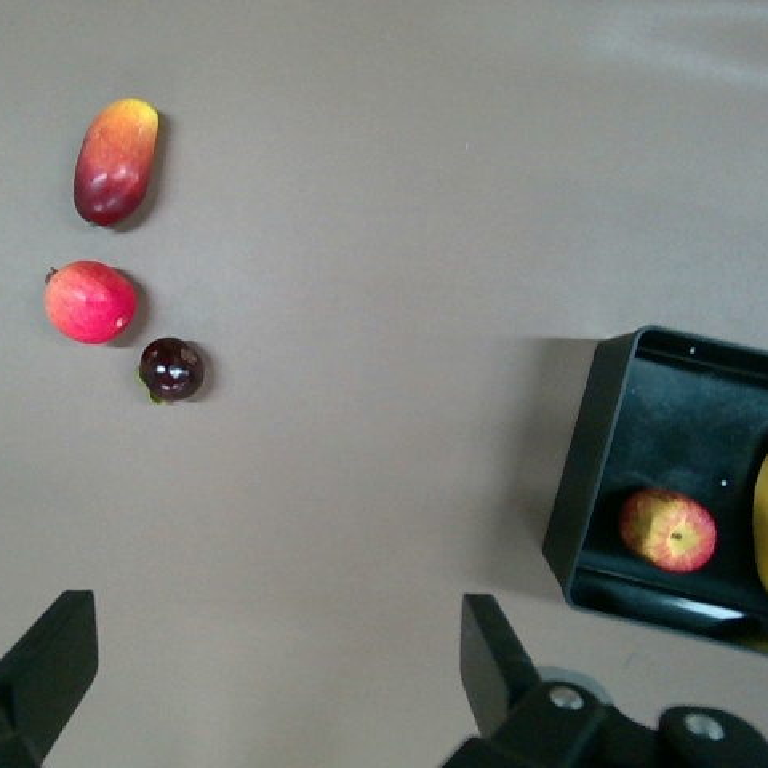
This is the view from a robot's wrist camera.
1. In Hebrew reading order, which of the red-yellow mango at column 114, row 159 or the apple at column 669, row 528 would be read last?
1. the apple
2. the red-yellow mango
2. the red-yellow mango
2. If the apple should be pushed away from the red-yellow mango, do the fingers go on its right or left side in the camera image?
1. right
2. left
2. left
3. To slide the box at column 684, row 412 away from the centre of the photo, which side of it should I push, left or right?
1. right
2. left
2. left
